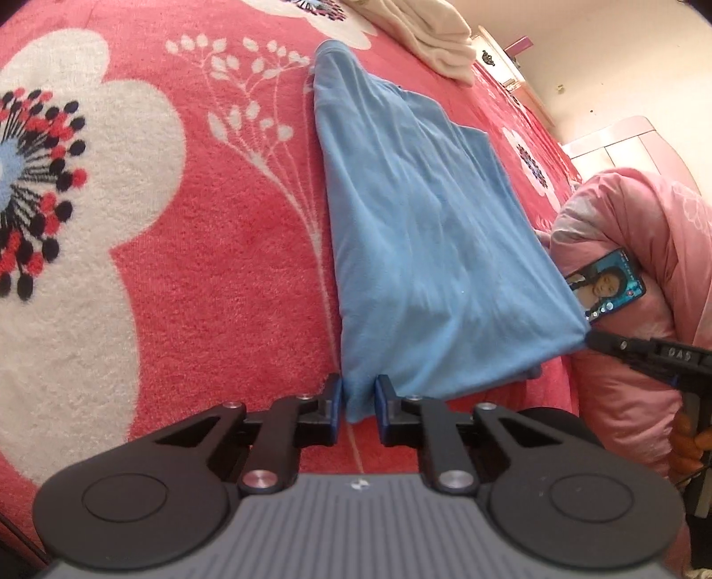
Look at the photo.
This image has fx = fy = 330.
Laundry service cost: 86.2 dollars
Q1. How far does the camera sit from the phone located at (607, 285)? In m, please. No need to be exact.
A1. 0.35 meters.

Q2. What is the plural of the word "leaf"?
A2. Leaves

Q3. Work out how far pixel (163, 313) is from the camera's viewpoint. In m, please. No need to be exact.
A3. 0.12 meters.

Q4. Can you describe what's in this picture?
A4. Two black grippers, one in the foreground and one at the right, are holding a blue cloth over a red blanket with a floral pattern.

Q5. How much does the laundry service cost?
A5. 86.2 dollars

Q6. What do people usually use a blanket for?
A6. Keeping warm in bed

Q7. camera to the red flowered blanket located at (213, 290) distance pls
In m, please. No need to be exact.
A7. 0.14 meters.

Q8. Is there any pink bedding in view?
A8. Yes, there is a bunched-up pink cover on the right.

